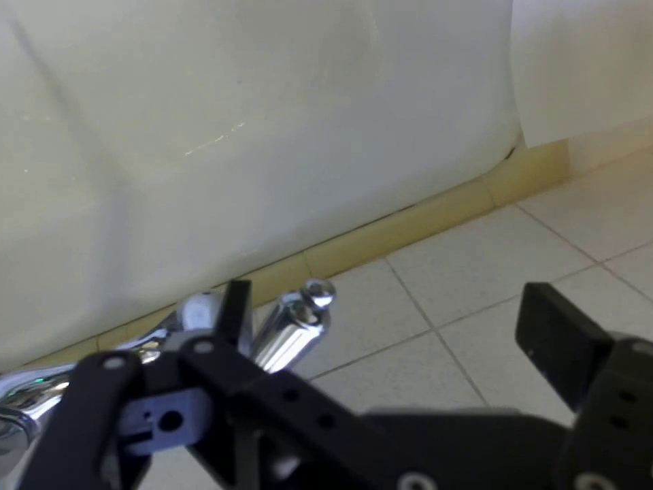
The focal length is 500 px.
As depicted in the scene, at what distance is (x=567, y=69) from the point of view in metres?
0.35

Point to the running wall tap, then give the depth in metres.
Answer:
[16,390], 0.223 metres

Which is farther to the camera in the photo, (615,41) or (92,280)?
(92,280)

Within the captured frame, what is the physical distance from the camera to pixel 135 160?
479 mm

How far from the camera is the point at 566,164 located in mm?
400

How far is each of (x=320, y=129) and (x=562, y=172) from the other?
213 mm

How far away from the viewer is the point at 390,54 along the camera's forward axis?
0.48 m

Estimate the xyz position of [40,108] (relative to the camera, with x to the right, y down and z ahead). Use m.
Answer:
(-0.261, -0.125, 0.438)

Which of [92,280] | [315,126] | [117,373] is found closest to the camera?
[117,373]

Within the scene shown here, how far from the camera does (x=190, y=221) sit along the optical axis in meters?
0.43

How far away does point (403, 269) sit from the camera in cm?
37.5

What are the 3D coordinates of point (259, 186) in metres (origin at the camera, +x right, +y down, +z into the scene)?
(-0.059, -0.052, 0.435)

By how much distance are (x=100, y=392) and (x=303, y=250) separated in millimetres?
306

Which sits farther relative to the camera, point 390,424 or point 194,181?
point 194,181

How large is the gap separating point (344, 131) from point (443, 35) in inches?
4.49

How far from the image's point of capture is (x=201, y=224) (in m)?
0.42

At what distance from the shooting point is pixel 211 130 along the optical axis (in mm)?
486

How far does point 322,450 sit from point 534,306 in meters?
0.10
